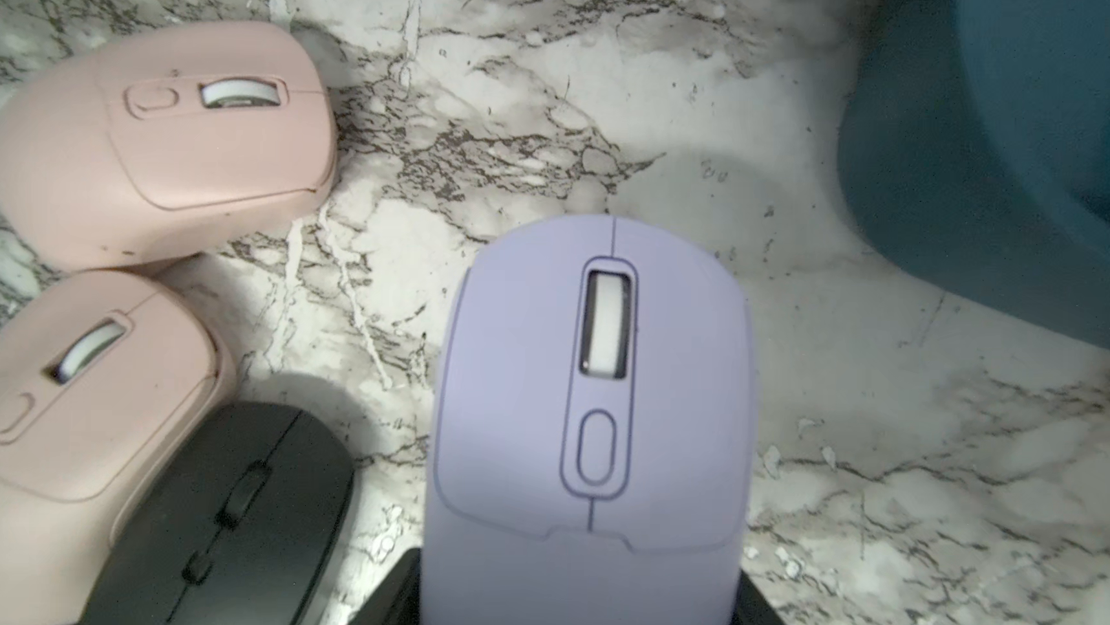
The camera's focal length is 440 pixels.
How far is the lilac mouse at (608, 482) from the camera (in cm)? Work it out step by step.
Actual span ≈ 5.0 cm
Edge pixels: (431, 463), (747, 497)
Apparent span = √((747 − 431)² + (497 − 463)²) = 318 px
Depth = focal length × actual span / apparent span = 440 × 5.0 / 318 = 6.9 cm
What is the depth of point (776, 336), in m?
0.147
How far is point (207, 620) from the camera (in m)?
0.113
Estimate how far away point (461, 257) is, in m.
0.149
